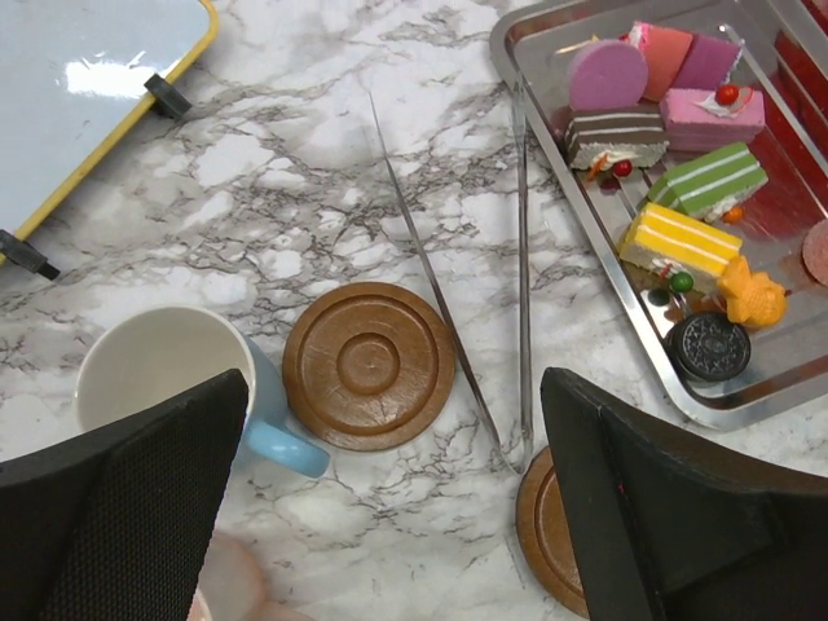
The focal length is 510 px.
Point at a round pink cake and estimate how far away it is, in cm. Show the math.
Location: (608, 70)
Endpoints: (568, 75), (647, 75)
Apparent size = 647 − 568 = 79 px
Real size ≈ 5.6 cm
Depth = focal length × real size / apparent size = 510 × 5.6 / 79 = 36.2 cm
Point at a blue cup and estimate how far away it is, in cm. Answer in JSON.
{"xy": [162, 349], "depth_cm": 26.4}
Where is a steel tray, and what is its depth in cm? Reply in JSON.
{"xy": [536, 39], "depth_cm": 40.6}
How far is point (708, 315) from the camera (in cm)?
32.3
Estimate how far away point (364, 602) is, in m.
0.293
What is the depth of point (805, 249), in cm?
35.0
